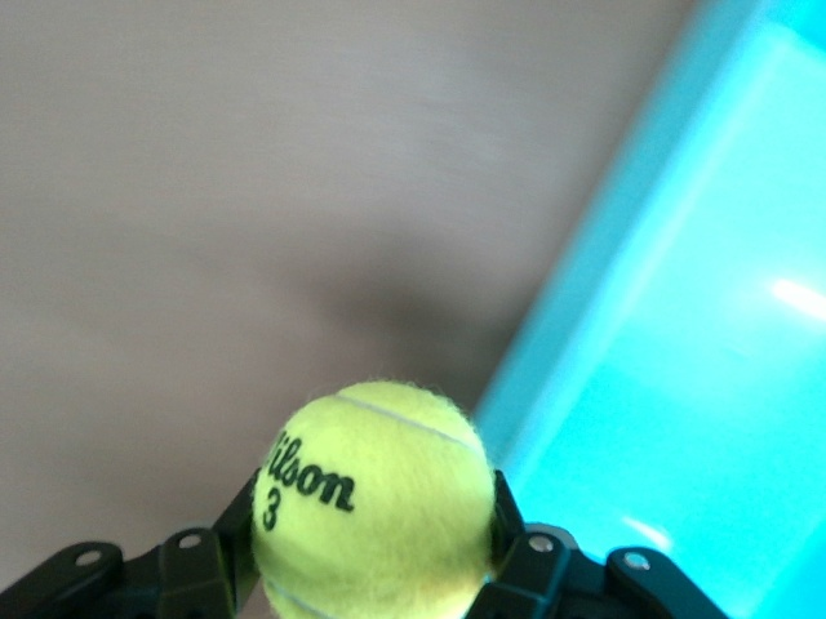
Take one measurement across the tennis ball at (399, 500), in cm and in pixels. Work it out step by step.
Actual size: about 6.3 cm
Opposite edges: (253, 500), (493, 500)
Size in the image = 493 - 253 = 240 px
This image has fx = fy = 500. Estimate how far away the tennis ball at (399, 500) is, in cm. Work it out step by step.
Distance = focal length * actual size / size in the image = 500 * 6.3 / 240 = 13.1 cm
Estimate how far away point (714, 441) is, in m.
0.291
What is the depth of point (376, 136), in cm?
25.7
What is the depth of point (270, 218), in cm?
26.7
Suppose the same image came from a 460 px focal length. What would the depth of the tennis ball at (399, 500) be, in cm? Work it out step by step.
Distance = focal length * actual size / size in the image = 460 * 6.3 / 240 = 12.1 cm
